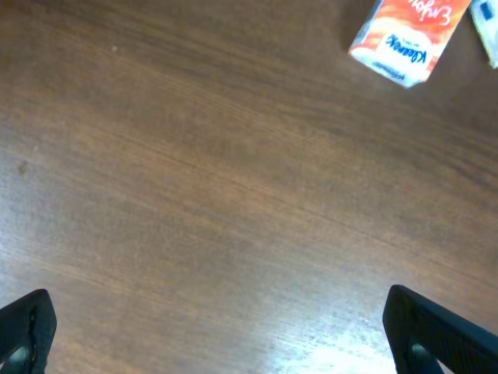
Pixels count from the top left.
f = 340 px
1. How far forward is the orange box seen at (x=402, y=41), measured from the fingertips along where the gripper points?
I'd say 179 millimetres.
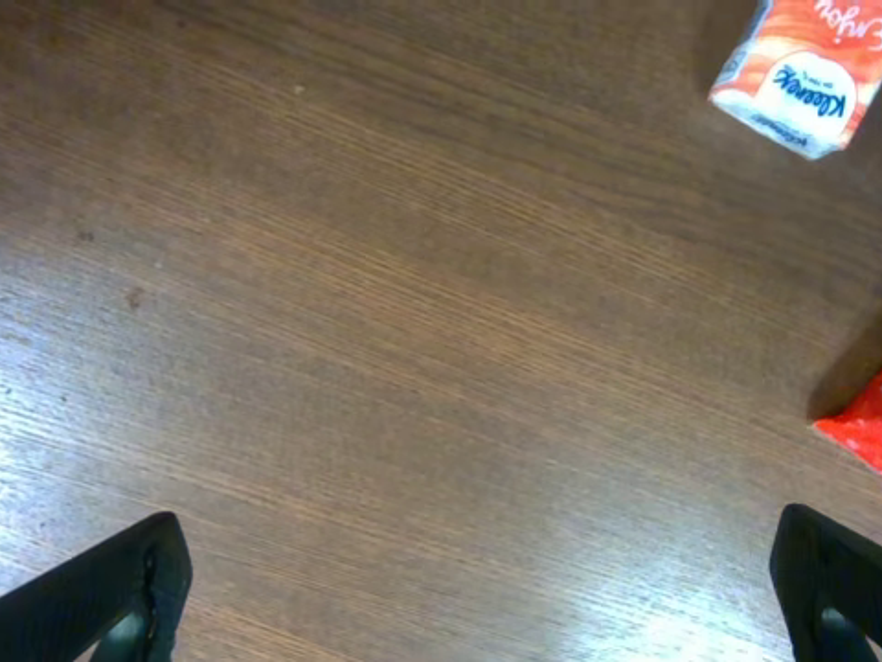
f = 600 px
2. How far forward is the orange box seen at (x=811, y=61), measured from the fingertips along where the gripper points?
I'd say 182 millimetres.
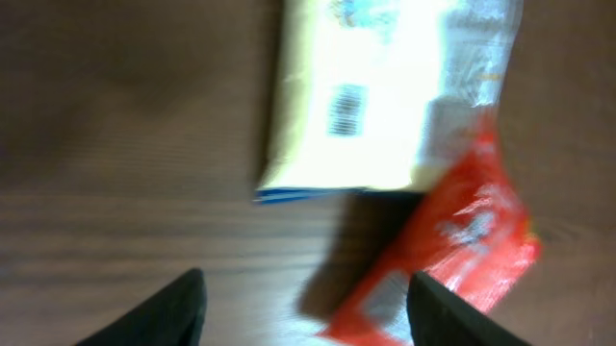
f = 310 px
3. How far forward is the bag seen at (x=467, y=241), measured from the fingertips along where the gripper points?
I'd say 66 millimetres.
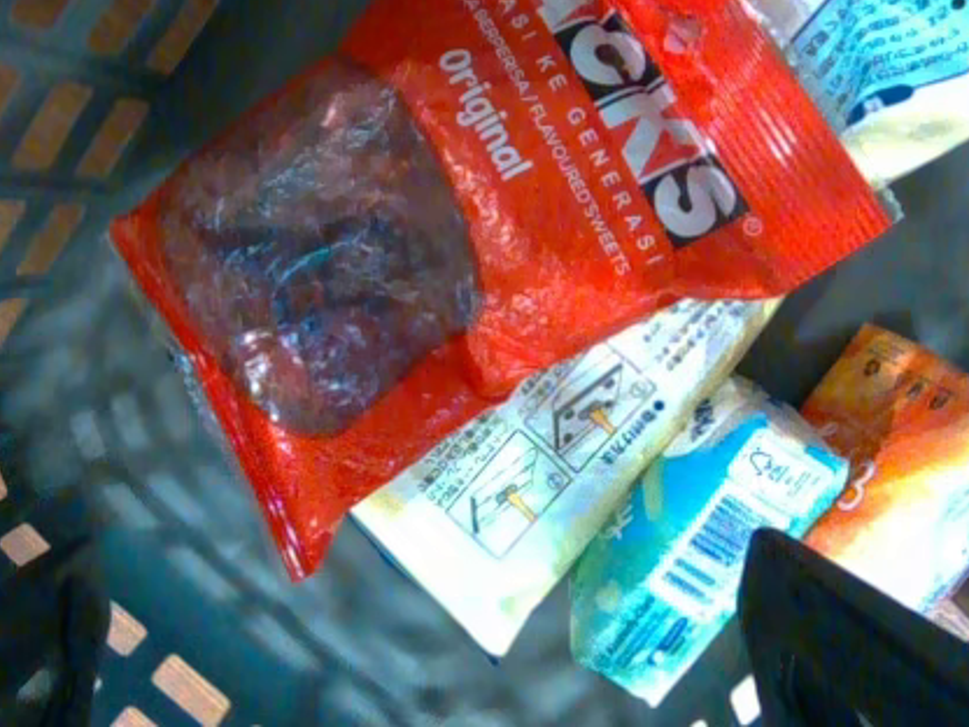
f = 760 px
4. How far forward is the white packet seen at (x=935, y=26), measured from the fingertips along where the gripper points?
I'd say 88 millimetres.
